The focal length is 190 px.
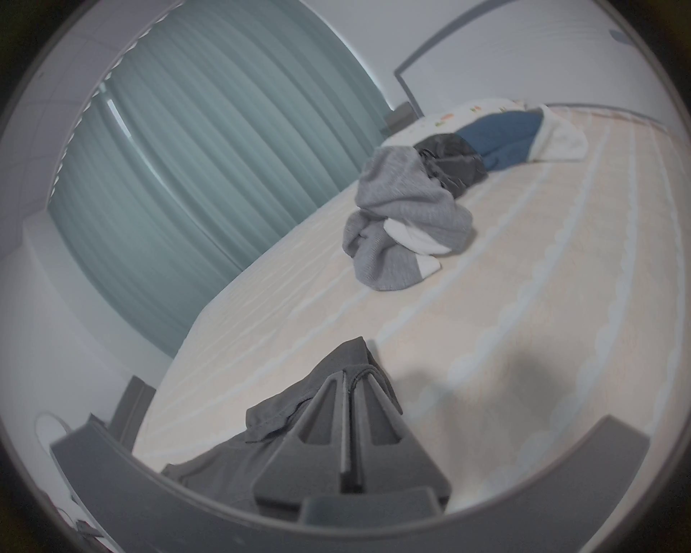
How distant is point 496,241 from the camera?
17.3 centimetres

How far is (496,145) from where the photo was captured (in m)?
0.237

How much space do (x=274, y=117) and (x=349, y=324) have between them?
1460 millimetres

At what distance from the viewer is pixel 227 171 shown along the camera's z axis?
1073mm

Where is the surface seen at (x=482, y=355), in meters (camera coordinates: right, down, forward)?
(0.103, 0.059, 0.114)

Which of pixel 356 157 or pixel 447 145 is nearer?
pixel 447 145

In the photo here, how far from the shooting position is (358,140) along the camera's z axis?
1217mm

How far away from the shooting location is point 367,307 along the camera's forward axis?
0.225 meters

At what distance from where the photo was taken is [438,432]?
0.094 m

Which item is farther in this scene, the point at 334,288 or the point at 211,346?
the point at 211,346

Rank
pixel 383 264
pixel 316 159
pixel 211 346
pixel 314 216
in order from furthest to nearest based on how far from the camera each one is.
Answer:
pixel 316 159 > pixel 314 216 > pixel 211 346 > pixel 383 264

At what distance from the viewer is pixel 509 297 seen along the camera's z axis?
127mm

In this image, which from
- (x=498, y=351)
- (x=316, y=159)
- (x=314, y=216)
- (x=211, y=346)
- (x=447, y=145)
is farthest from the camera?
(x=316, y=159)

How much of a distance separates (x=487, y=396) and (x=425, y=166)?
0.316m

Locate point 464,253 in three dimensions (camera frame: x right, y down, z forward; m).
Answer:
(0.137, -0.027, 0.192)

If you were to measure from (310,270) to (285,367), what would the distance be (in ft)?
0.745

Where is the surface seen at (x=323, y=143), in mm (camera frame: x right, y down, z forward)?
(-156, -945, 1145)

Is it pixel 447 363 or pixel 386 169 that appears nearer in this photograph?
pixel 447 363

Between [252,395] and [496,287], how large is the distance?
32.3 centimetres

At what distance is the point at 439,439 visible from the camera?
9.0cm

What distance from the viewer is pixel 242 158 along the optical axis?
106.3 cm

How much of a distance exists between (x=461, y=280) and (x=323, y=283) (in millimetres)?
227

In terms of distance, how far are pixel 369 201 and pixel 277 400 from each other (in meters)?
0.286
